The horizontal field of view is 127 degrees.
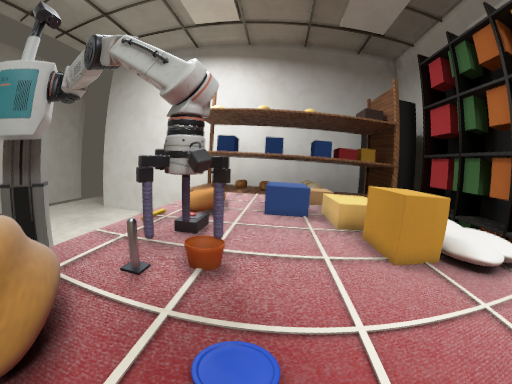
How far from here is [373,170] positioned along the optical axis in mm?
2740

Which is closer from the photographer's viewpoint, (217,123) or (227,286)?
(227,286)

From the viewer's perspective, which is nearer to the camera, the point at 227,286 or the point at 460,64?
the point at 227,286

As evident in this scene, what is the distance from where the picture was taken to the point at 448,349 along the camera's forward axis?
0.163 m

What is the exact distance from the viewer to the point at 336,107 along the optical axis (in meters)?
3.607

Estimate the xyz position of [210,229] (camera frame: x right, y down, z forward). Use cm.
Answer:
(-13.6, 11.2, 67.6)

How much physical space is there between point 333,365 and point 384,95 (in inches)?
115.46

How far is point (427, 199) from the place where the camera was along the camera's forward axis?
1.352 ft

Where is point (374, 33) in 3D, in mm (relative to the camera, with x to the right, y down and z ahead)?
(1861, -2489, 2703)

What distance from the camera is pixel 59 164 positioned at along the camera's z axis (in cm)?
413.3

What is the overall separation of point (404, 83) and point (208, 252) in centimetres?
438.0

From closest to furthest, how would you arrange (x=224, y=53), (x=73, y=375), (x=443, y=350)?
(x=73, y=375) → (x=443, y=350) → (x=224, y=53)

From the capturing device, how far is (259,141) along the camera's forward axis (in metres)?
3.796

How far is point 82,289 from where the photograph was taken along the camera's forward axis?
0.867ft

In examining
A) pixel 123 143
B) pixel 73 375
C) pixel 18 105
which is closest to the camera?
pixel 73 375

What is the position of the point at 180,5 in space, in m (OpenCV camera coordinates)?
(-1.062, -2.623, 2.391)

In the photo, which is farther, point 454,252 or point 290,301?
point 454,252

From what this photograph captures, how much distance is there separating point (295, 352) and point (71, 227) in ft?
12.203

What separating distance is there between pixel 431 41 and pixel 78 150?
7722 mm

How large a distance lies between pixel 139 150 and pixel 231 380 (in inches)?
179.32

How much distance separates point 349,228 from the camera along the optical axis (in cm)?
74.2

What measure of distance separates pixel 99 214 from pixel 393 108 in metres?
4.825

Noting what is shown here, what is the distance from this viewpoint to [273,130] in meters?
3.754
